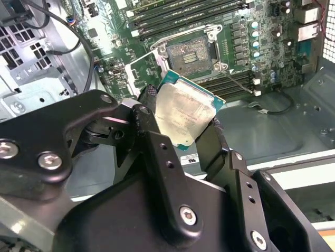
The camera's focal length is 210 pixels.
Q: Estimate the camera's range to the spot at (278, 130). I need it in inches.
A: About 10.7 inches.
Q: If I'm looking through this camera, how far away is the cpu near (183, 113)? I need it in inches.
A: The depth is 5.7 inches.
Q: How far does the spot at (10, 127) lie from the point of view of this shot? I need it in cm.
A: Looks like 6.2 centimeters.
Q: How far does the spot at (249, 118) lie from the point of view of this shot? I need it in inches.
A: I'd say 12.1 inches.
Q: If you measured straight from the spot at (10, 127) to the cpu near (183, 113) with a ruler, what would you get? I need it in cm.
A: I get 10.1 centimeters.
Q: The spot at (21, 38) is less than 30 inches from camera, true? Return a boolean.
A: True
